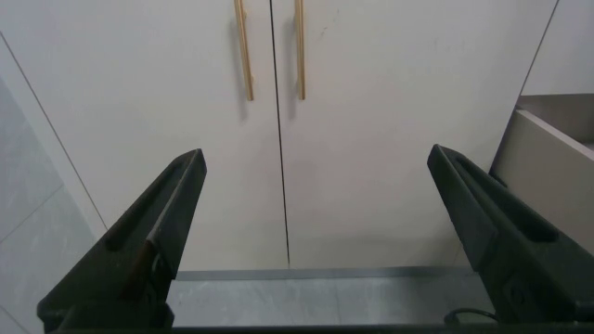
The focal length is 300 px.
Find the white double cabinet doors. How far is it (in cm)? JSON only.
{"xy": [372, 139], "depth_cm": 50.9}
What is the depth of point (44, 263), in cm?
52.0
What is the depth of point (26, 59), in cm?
42.9
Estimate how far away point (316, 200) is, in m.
0.591
